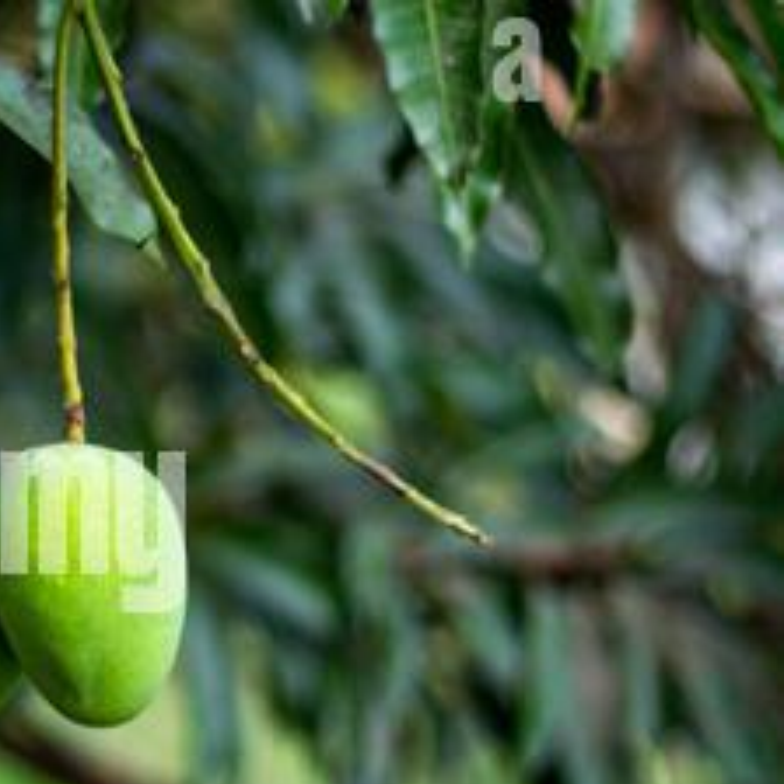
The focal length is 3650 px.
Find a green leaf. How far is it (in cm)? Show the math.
Pixel: (572, 239)
Opposite edges: (526, 113), (617, 365)
Size in the image = sqrt((617 - 526)**2 + (365 - 113)**2) = 268 px
True size ~ 11.4 cm
Distance from the camera = focal length * true size / size in the image = 3650 * 11.4 / 268 = 155.3 cm
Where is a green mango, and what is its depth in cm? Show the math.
Pixel: (89, 579)
Opposite edges: (68, 446), (110, 726)
Size in the image = sqrt((110 - 68)**2 + (726 - 446)**2) = 283 px
True size ~ 9.6 cm
Distance from the camera = focal length * true size / size in the image = 3650 * 9.6 / 283 = 123.8 cm
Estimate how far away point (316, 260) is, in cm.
232.7
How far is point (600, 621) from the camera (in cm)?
214.6
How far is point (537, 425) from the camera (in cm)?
224.9
